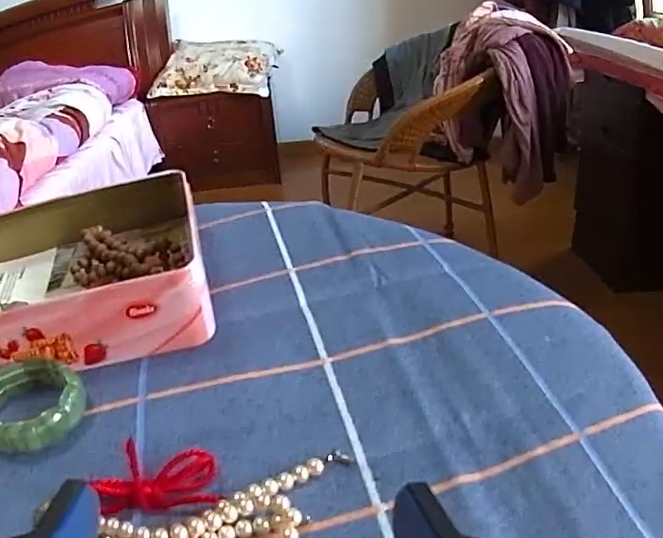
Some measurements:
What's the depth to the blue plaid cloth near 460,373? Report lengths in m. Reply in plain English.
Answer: Looking through the camera, the blue plaid cloth near 460,373 is about 0.23 meters away.
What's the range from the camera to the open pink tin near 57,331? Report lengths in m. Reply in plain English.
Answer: Along the camera's viewing axis, the open pink tin near 57,331 is 0.23 meters out.
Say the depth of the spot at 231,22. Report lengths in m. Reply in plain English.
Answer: Measured from the camera, the spot at 231,22 is 2.22 meters away.
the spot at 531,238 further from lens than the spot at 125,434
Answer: yep
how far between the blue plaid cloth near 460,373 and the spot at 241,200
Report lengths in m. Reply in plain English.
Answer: From the blue plaid cloth near 460,373 to the spot at 241,200 it is 1.95 meters.
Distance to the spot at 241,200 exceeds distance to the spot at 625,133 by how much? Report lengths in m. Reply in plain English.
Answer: Relative to the camera, the spot at 241,200 is deeper than the spot at 625,133 by 0.86 meters.
